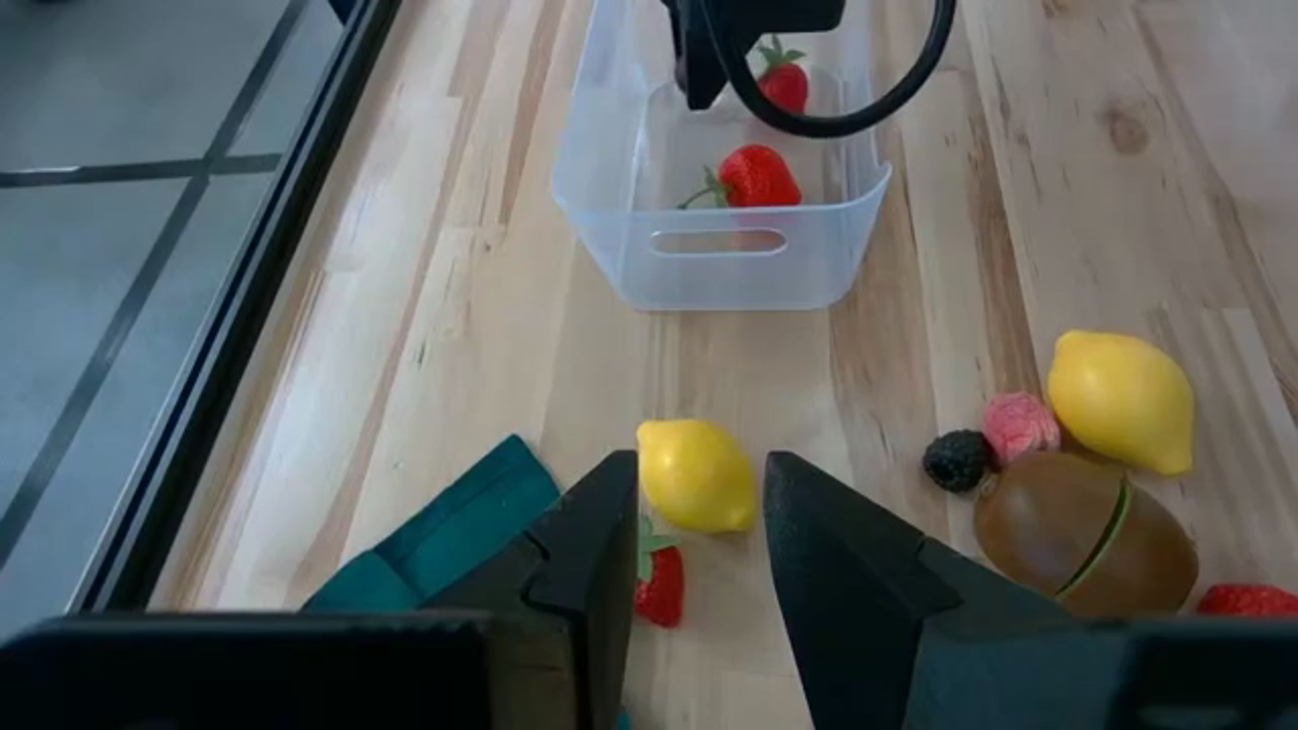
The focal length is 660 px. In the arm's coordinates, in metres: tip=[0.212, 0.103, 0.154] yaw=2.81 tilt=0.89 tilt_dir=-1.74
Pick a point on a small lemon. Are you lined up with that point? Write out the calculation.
Small lemon: pixel (696, 477)
Going straight down, the gripper lands at: (769, 637)
Gap right in the image ≈ -0.021 m
Gap up in the image ≈ 0.056 m
Image right, in the arm's axes = (cos(yaw), sin(yaw)) = (cos(2.81), sin(2.81)) = (-0.946, 0.326)
Image up, in the arm's axes = (-sin(yaw), cos(yaw)) = (-0.326, -0.946)
Move = gap right × image right + gap up × image up = -0.021 × (-0.946, 0.326) + 0.056 × (-0.326, -0.946) = (0.002, -0.060) m
Target = tip + move = (0.212, 0.103) + (0.002, -0.060) = (0.214, 0.043) m
Length of the move = √(0.002² + (-0.060)²) = 0.060 m
Lined up (within 0.02 m)? 0.060 ≥ 0.02, so no
